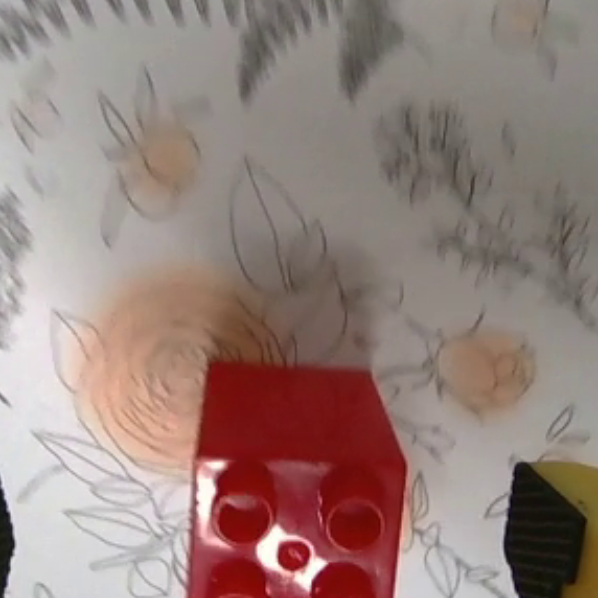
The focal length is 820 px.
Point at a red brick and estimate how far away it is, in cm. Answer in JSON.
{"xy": [293, 530], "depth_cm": 11.8}
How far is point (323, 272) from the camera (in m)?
0.15
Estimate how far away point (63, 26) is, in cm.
14.7
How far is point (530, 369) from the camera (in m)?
0.16
